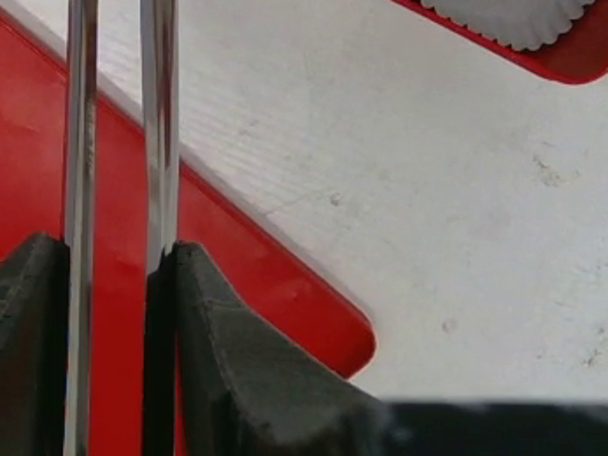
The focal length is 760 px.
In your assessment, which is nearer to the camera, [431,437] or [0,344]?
[431,437]

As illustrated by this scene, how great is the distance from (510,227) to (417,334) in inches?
2.40

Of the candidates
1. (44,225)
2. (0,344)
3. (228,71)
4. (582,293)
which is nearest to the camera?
(0,344)

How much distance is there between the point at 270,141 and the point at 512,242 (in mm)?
107

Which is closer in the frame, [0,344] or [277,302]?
[0,344]

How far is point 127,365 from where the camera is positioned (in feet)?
1.137

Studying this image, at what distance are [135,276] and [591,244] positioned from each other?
0.612 ft

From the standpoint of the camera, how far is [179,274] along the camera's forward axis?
4.77 inches

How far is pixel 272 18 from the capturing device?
0.286 m

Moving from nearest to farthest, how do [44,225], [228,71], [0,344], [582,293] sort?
[0,344] < [228,71] < [44,225] < [582,293]

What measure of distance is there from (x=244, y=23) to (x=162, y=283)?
0.582 ft

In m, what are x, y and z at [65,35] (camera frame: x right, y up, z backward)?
(-0.093, 0.075, -0.282)

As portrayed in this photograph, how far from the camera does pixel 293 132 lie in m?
0.306

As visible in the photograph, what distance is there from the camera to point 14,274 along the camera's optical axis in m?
0.114

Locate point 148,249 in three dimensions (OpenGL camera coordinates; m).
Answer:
(-0.069, -0.010, -0.332)

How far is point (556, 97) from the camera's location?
12.07 inches

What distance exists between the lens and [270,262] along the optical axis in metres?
0.327

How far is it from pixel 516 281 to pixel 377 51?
0.115 metres

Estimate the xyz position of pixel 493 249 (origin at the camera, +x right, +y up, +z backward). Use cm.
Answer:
(7.5, -0.8, -33.4)

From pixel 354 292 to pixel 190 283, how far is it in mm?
229

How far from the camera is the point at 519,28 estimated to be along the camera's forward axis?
282 mm

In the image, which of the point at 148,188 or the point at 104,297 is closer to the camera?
the point at 148,188

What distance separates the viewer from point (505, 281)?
0.340 meters
